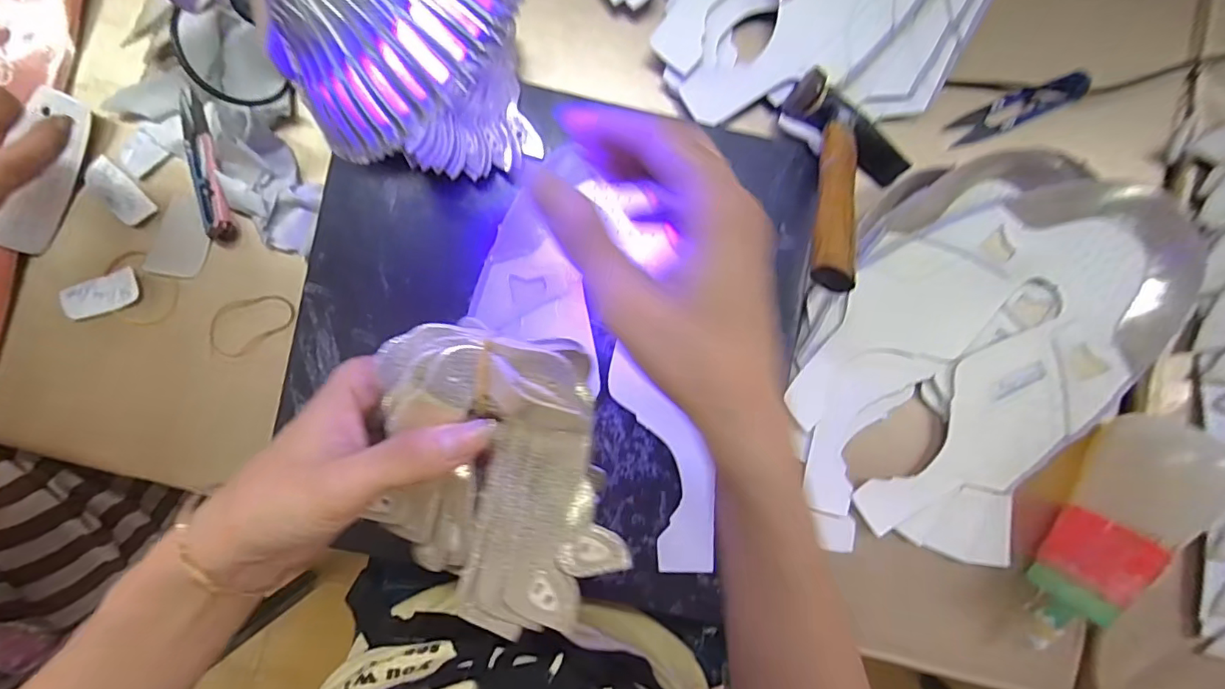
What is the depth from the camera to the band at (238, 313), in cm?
35.0
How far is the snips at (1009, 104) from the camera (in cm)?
37.3
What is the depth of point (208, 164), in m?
0.34
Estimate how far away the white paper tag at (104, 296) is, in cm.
34.5
